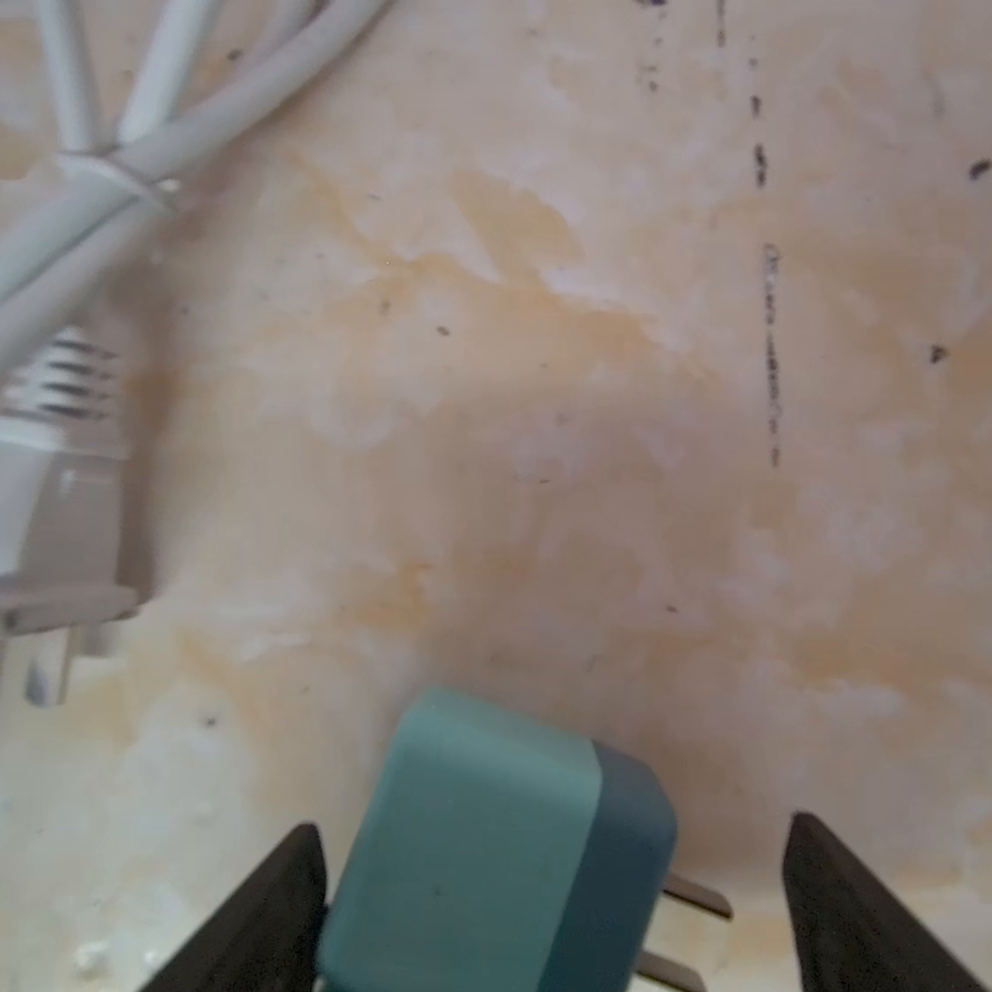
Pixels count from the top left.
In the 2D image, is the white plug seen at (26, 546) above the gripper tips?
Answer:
yes
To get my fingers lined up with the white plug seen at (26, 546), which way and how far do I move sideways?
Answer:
left 7.4 cm
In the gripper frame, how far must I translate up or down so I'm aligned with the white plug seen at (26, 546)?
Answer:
up 4.6 cm
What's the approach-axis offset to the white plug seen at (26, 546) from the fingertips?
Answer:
1.5 cm
